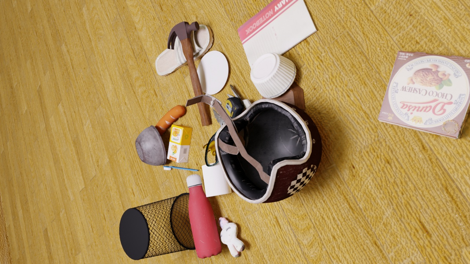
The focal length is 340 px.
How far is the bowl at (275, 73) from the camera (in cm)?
84.8
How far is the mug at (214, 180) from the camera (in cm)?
99.4
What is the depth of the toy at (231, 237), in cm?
96.5
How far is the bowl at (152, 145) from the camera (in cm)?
115.3
